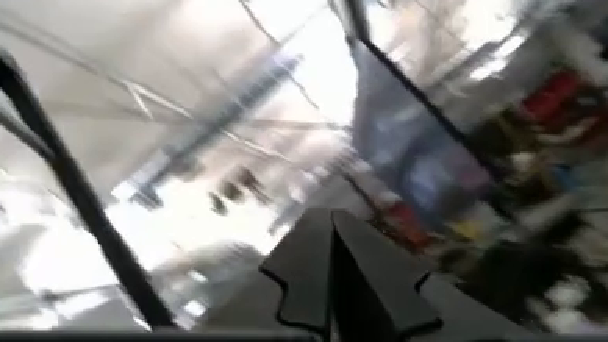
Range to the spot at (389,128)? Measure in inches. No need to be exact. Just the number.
52
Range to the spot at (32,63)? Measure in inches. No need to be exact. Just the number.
108
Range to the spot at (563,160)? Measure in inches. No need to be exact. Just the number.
196
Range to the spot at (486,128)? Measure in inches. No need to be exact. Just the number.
214
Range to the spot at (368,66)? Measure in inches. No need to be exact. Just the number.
50
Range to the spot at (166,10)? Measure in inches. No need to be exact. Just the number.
119
